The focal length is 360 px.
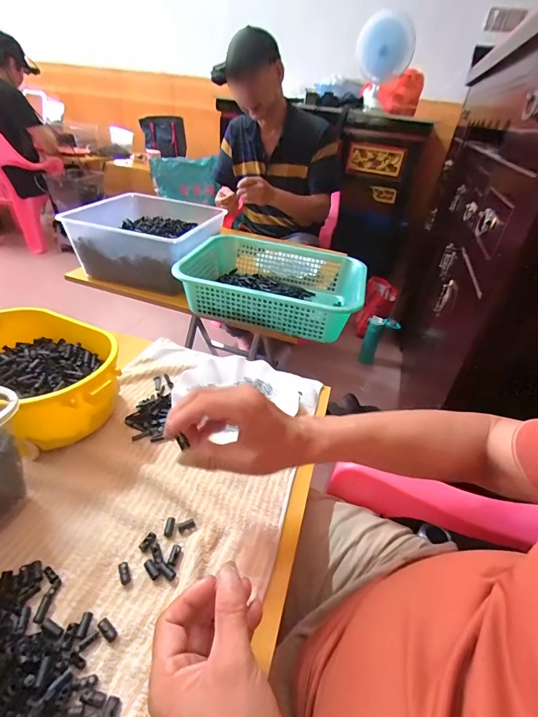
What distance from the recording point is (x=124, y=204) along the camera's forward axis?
974 mm

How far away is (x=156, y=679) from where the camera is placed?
0.752 feet

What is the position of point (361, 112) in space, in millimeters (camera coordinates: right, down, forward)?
(392, -1046, 1518)

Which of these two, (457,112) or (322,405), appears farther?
(457,112)

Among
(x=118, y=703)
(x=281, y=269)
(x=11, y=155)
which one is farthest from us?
(x=11, y=155)

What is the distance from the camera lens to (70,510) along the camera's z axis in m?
0.394

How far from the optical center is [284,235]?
1.485 meters

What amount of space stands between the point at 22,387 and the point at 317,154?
1.427 metres

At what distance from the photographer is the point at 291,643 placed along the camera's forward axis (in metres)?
0.372

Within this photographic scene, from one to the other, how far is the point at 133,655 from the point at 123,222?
94.0 centimetres

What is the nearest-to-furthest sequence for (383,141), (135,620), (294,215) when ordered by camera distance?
1. (135,620)
2. (294,215)
3. (383,141)

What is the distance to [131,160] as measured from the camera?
2.202 m

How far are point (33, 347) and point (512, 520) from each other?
67.7 centimetres

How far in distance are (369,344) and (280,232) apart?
1.987 feet

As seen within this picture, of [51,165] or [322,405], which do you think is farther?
[51,165]

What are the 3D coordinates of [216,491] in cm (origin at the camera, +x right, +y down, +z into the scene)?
(-6.2, 15.8, 42.4)

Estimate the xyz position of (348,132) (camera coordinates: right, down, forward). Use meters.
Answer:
(0.344, -0.976, 1.546)

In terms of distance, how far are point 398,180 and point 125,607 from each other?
179.5cm

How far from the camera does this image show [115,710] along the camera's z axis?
0.272 m

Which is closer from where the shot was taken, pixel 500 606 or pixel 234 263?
pixel 500 606

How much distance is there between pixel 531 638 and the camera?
0.677 feet

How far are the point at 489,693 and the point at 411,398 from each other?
1.316 m

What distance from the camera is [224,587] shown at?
263 mm
